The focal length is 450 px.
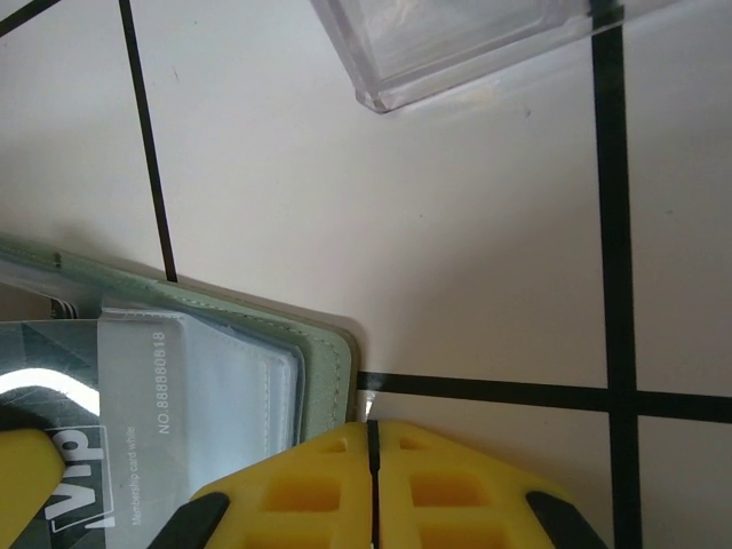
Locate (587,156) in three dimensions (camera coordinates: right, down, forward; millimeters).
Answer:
(33, -18, 66)

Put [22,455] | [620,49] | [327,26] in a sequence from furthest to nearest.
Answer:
[22,455]
[327,26]
[620,49]

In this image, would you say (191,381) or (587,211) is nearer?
(587,211)

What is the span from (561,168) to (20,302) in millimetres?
158

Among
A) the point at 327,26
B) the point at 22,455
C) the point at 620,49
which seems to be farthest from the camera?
the point at 22,455

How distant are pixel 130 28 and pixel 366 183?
0.074 m

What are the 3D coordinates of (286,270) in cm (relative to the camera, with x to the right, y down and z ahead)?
(-1.7, -0.2, 9.7)

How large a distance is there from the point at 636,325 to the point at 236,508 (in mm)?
63

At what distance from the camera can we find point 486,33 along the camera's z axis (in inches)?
2.74

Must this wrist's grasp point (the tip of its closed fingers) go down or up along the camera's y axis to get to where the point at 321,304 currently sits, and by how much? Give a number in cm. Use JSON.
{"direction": "up", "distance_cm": 2.9}

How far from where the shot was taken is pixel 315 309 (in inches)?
3.73

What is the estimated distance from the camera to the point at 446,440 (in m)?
0.079

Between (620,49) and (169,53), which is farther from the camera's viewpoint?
(169,53)

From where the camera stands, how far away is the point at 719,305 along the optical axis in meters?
0.061

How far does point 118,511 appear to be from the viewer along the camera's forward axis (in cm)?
11.7

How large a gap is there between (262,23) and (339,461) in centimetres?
8.3

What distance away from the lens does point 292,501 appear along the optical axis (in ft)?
0.237

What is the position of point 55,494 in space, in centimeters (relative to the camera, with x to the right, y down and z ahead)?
(-8.0, 5.5, 11.5)

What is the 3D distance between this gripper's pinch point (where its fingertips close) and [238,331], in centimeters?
3.9

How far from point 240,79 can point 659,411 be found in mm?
97

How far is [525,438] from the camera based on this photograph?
7.8cm

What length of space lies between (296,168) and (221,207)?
2.3 centimetres

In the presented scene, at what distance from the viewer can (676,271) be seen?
6.3 centimetres

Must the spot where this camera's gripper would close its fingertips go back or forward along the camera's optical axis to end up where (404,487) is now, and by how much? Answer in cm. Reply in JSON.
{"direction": "back", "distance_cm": 2.8}

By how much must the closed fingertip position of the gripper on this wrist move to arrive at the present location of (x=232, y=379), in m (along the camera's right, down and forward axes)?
(-0.032, -0.012, 0.010)

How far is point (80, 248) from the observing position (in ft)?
0.435

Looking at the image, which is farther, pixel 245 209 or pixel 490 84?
pixel 245 209
